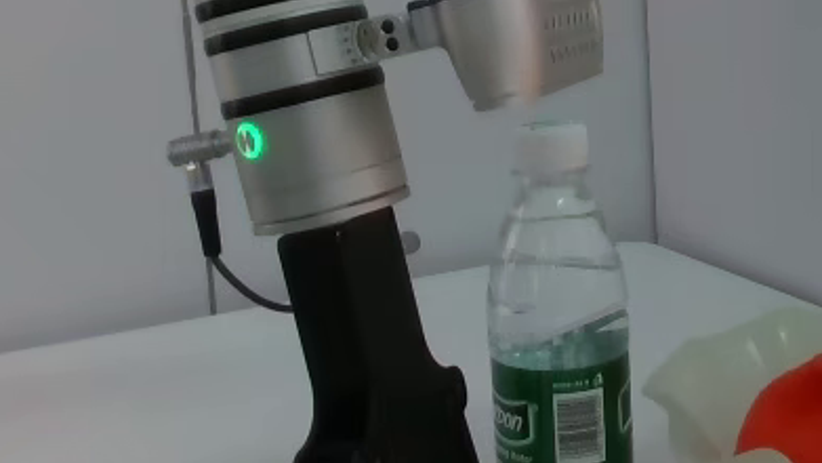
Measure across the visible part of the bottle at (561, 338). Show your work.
Physical size ≈ 5.7 cm
Opposite edges: (491, 342), (627, 336)
Apparent size = √((627 − 491)² + (342 − 336)²) = 136 px
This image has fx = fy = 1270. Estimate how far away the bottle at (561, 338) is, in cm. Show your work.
Distance = focal length × physical size / apparent size = 1270 × 5.7 / 136 = 53.2 cm
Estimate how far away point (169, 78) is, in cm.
91.4
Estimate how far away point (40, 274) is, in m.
0.885
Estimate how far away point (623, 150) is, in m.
1.088
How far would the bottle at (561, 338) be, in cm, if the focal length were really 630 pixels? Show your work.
Distance = focal length × physical size / apparent size = 630 × 5.7 / 136 = 26.4 cm
